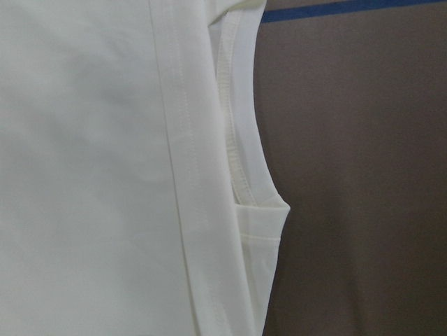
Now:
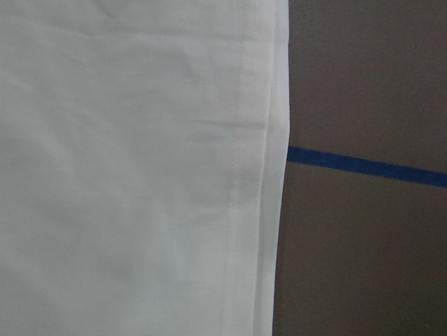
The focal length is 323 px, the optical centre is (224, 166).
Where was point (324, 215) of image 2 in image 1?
[324, 50]
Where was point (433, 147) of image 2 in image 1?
out of view
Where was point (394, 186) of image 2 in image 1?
[383, 13]
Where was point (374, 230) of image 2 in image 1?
[374, 52]
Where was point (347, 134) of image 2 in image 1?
out of view
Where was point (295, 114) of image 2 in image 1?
out of view
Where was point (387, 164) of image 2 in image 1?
out of view
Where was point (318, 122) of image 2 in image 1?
out of view
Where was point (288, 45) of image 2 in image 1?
out of view
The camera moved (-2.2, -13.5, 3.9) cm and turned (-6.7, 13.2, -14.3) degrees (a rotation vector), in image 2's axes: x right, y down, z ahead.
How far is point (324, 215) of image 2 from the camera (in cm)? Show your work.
Match in image 1: (324, 50)
Lens distortion: small
Without the rotation = (324, 50) rotated by (6.7, -13.2, 14.3) degrees = (279, 33)
Disparity in y = 33 − 215 = -182 px
Pixels from centre = 33 − 166 = -133 px
Depth = (focal length × move down − pixels from centre × move ahead) / disparity = (323 × (-13.5) − (-133) × 3.9) / (-182) = (-4360.5 − (-518.7)) / (-182) = -3841.8 / (-182) = 21.1 cm
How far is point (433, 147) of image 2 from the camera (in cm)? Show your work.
Match in image 1: out of view, so can't triangulate
Depth ≈ 22.8 cm
